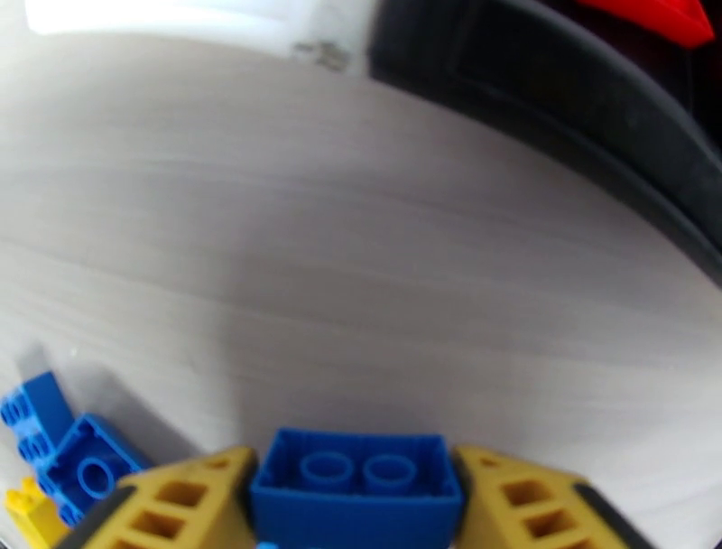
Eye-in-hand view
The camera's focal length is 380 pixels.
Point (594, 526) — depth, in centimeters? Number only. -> 4.5
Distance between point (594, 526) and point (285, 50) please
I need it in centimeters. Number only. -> 11.0
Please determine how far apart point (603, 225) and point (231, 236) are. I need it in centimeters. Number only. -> 10.5
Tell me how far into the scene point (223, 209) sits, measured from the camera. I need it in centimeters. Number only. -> 9.5
